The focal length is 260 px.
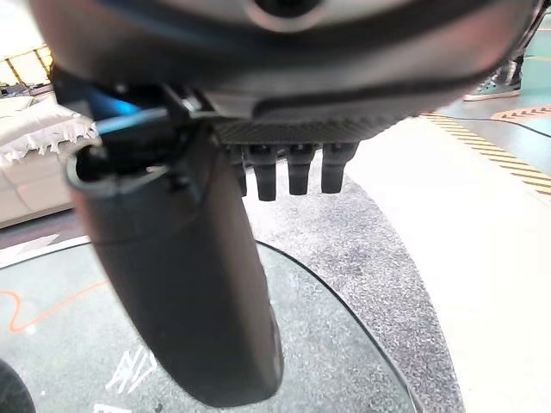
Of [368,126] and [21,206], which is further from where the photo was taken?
[21,206]

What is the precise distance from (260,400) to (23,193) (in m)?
1.392

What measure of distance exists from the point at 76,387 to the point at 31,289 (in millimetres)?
74

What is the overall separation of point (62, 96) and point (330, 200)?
78.2cm

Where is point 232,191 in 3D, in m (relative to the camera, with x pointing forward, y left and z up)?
(0.060, 0.010, 0.006)

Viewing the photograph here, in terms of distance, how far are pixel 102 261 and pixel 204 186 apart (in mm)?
24

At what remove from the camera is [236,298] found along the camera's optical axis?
5.9cm

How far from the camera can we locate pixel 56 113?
921 millimetres

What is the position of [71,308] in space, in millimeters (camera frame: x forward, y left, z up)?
(164, 131, -60)

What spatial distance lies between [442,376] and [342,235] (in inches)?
13.82

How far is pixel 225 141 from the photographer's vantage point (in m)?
0.069

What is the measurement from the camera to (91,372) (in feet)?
0.474

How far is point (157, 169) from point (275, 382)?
0.068 metres

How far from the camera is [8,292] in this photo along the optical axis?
0.682ft

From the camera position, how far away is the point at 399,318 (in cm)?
42.9

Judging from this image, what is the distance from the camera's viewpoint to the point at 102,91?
0.050 m

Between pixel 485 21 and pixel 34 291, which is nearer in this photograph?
pixel 485 21

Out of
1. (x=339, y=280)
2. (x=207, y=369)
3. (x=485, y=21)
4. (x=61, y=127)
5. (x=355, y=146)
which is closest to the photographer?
(x=485, y=21)

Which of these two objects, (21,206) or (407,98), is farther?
(21,206)

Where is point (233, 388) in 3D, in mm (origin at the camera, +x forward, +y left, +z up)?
(66, 11, -44)

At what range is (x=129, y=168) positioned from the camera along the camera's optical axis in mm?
51

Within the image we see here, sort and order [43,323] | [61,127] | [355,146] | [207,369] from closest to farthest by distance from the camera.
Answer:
[207,369] → [355,146] → [43,323] → [61,127]

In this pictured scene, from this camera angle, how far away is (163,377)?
13.4 cm
